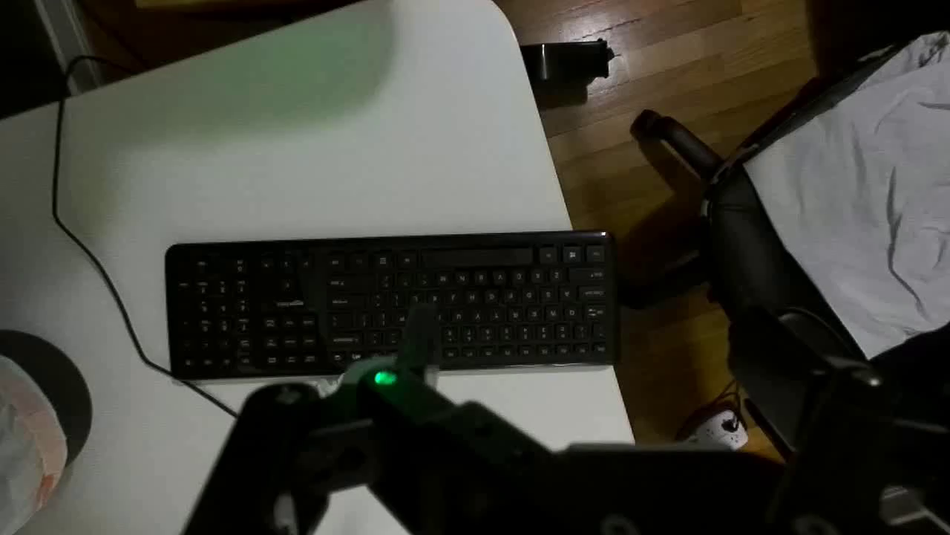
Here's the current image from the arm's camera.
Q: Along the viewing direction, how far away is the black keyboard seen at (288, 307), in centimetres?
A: 54.7 centimetres.
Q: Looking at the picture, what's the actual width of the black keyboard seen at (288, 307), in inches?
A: 4.5 inches.
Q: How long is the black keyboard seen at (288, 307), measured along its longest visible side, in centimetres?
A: 45.1 centimetres.
